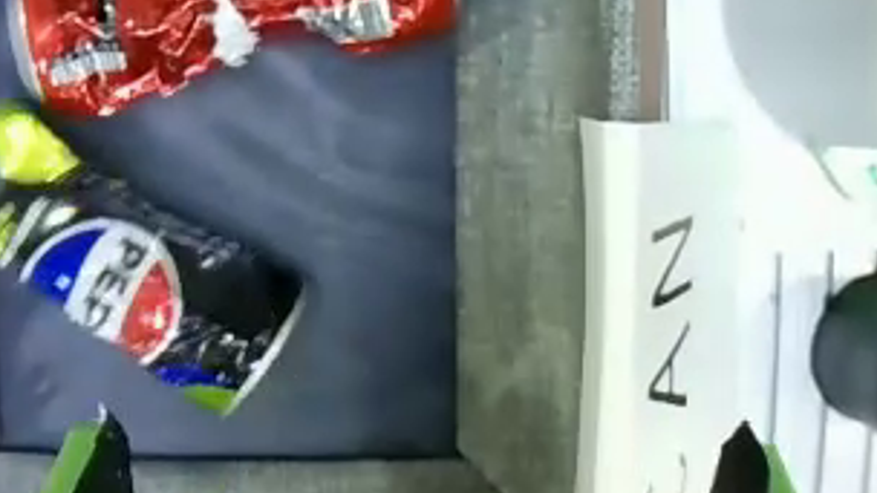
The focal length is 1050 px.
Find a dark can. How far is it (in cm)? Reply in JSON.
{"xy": [177, 292], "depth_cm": 29.4}
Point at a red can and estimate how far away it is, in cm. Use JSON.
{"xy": [119, 24], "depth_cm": 29.1}
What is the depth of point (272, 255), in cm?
34.2
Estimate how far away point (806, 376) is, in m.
0.508
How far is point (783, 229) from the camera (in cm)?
48.6
